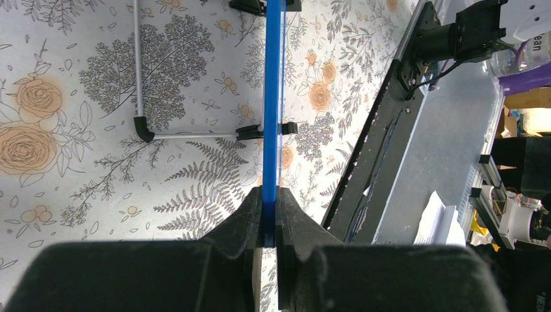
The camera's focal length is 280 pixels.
does the spot at 84,23 sit further than 9 centimetres away from the lens
Yes
Could you estimate how far the spot at 433,27 is from the camera (centimetres)? Roughly is fine. Reply in plain English.
Roughly 58 centimetres.
What's the depth to the spot at 126,78 (centimetres)? Roughly is fine. Reply in plain English.
25 centimetres from the camera.
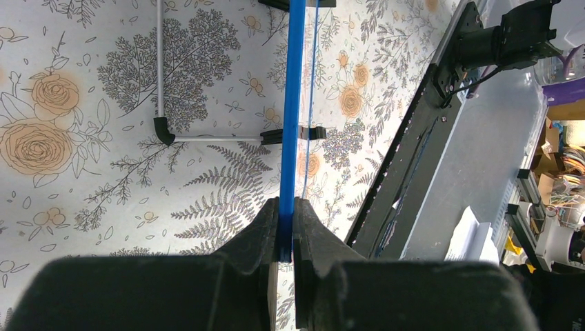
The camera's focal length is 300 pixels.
does the spot at 40,76 sit further than 50 centimetres away from the lens
No
Could you estimate how far the spot at 348,50 is from the camera (centimetres)? Roughly is fine. Reply in plain English.
Roughly 38 centimetres.
What's the depth to the spot at 188,87 (centimetres)? Roughly is fine. Reply in plain English.
27 centimetres from the camera.
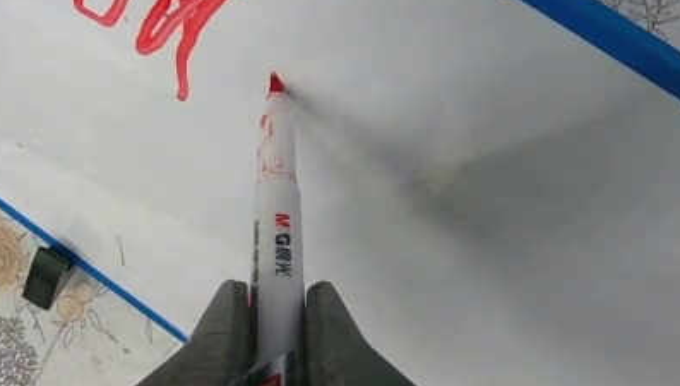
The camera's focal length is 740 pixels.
does the spot at 643,218 sit further than 28 centimetres away from the lens
No
Could you estimate how far the spot at 281,374 is from the camera (centimetres)? Roughly is fine. Reply in plain English.
Roughly 10 centimetres.
What's the depth to the spot at 192,95 (centimetres)? Roughly is fine. Reply in plain English.
21 centimetres from the camera.
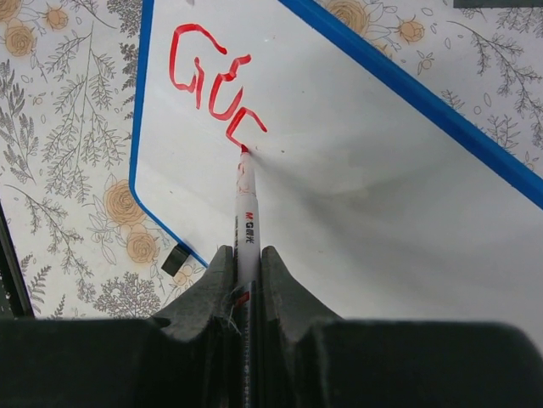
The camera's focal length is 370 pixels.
does the spot at 507,71 sit further than 70 centimetres away from the lens
No
Could you estimate how far the spot at 457,285 is from the camera (centimetres)? Roughly is fine. Reply in plain English.
Roughly 16 centimetres.
What's the depth to the spot at 389,199 (centimetres)? Roughly is fine. Reply in plain English.
15 centimetres from the camera.
